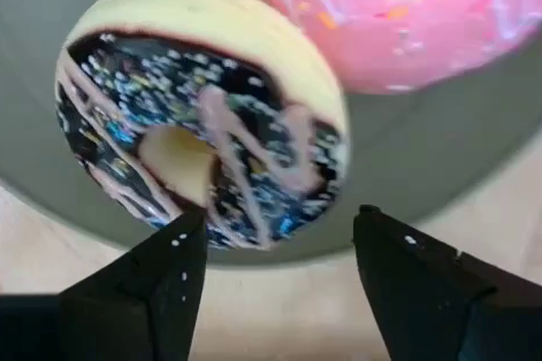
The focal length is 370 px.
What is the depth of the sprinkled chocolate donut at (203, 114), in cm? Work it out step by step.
True size ≈ 7.5 cm
Edges: (56, 61), (349, 159)
Size in pixels = √((349 − 56)² + (159 − 61)²) = 309 px
Depth = focal length × true size / size in pixels = 370 × 7.5 / 309 = 9.0 cm
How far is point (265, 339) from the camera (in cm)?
19.7
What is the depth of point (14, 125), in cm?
12.1
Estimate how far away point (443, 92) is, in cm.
11.7
